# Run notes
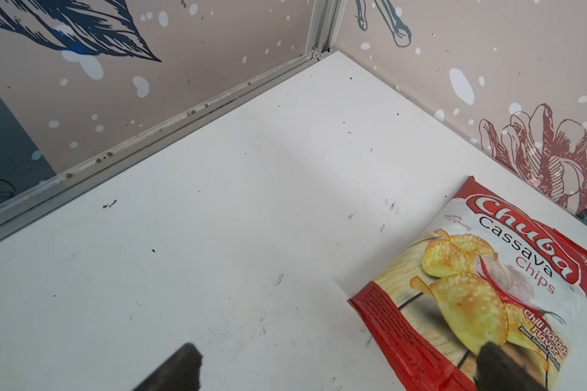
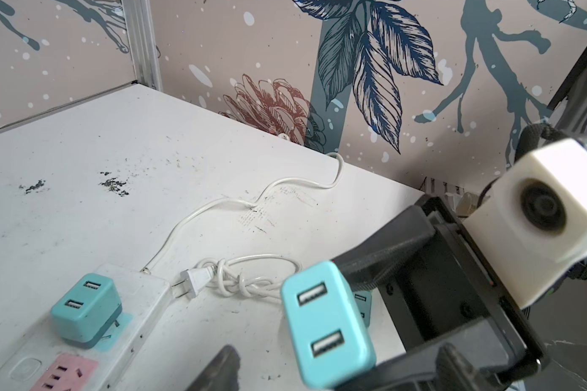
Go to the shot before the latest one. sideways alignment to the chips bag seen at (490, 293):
0.146 m to the right.
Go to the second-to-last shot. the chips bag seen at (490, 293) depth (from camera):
0.265 m.
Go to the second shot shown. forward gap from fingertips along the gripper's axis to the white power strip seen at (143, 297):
0.159 m.
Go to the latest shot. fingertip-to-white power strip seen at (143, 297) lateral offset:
0.197 m to the left.
